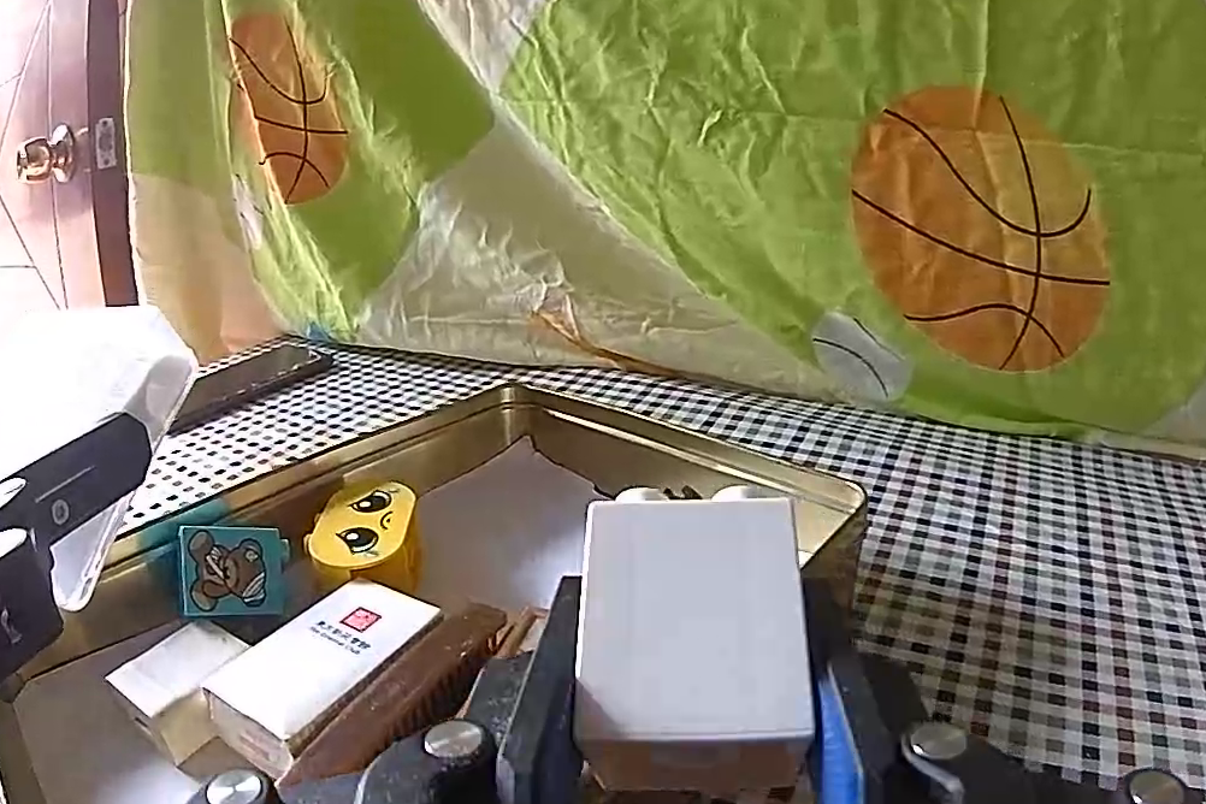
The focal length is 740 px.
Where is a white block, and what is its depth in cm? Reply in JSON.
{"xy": [690, 633], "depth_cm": 9.7}
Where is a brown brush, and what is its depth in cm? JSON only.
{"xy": [411, 693], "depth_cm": 19.0}
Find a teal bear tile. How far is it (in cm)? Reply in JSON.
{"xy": [230, 569], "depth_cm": 22.1}
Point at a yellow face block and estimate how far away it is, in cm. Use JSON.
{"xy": [368, 533], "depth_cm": 25.6}
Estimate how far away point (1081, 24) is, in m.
0.321
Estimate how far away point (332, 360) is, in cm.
53.9
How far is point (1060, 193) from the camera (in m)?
0.358
